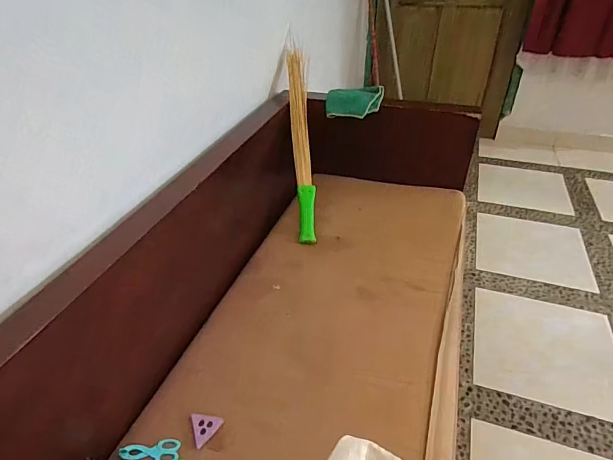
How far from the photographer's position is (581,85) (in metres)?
2.176

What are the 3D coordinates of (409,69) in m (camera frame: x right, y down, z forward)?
(0.612, -0.952, 2.392)

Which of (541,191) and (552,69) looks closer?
(541,191)

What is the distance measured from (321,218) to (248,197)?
0.747 feet

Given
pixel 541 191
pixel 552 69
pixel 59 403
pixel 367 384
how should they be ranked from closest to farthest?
pixel 59 403 < pixel 367 384 < pixel 541 191 < pixel 552 69

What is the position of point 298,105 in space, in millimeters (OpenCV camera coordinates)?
(-23, -365, 1182)

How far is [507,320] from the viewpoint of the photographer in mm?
1284

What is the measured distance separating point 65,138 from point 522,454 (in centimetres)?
112.7

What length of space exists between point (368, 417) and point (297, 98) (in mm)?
882

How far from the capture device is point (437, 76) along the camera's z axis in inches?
94.77

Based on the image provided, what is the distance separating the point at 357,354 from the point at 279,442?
21.2 cm

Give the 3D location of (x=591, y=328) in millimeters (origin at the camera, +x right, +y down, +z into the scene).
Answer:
(905, 311, 1275)

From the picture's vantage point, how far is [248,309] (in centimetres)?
81.1

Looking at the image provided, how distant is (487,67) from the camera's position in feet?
7.608

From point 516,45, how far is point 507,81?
193 mm

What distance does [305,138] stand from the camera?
114.6 cm

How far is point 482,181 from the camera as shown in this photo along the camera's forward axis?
2062 mm

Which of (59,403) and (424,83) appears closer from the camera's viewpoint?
(59,403)

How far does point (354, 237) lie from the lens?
1066 millimetres

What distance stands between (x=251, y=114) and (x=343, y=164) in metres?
0.346

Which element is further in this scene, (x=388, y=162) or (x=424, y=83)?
(x=424, y=83)

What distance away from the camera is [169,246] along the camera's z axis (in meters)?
0.741

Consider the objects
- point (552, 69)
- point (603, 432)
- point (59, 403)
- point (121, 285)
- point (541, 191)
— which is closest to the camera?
point (59, 403)
